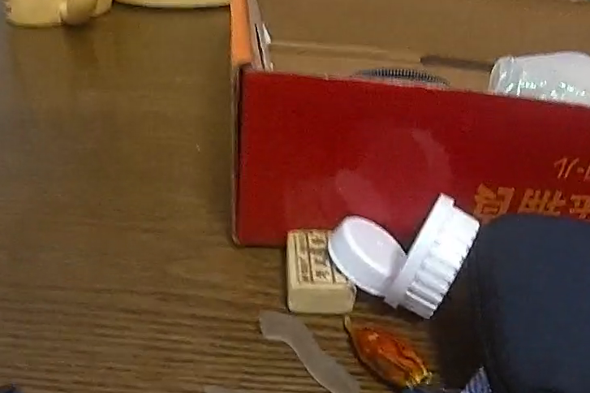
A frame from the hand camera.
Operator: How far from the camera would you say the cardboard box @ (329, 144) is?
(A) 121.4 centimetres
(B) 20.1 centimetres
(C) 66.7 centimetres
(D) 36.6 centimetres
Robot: (B)
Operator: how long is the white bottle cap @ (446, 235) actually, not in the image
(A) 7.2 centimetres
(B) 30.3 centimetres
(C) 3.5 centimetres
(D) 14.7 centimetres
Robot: (C)
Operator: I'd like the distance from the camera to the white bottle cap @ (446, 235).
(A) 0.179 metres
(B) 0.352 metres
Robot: (A)
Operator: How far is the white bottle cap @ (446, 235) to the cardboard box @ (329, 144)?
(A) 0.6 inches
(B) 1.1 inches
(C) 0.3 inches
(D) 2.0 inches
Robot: (D)
